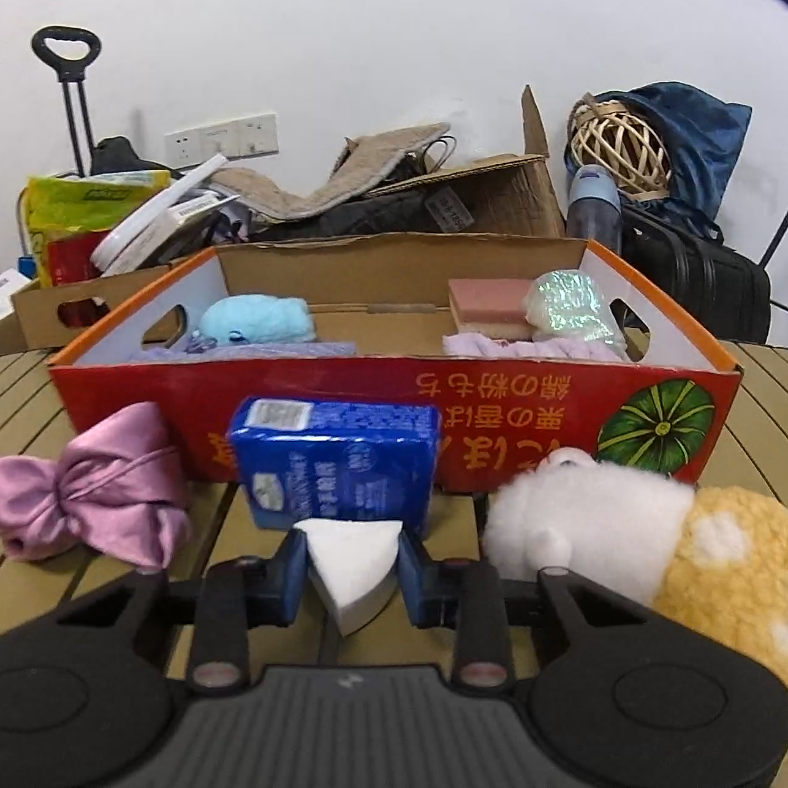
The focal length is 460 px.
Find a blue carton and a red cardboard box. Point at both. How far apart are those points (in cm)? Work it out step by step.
Blue carton: pixel (337, 470), depth ~ 16.1 cm
Red cardboard box: pixel (473, 408), depth ~ 16.8 cm
Offset across the image ~ 5.6 cm
Depth offset = 16.8 - 16.1 = 0.7 cm
Total distance = sqrt(offset across the image**2 + depth offset**2) = sqrt(5.6**2 + 0.7**2) = 5.6 cm
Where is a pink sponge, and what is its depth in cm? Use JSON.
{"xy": [484, 299], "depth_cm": 30.5}
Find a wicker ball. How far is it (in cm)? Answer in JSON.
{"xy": [620, 144], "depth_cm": 54.5}
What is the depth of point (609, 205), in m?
0.429
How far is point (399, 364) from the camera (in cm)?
16.1
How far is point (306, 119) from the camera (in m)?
0.751
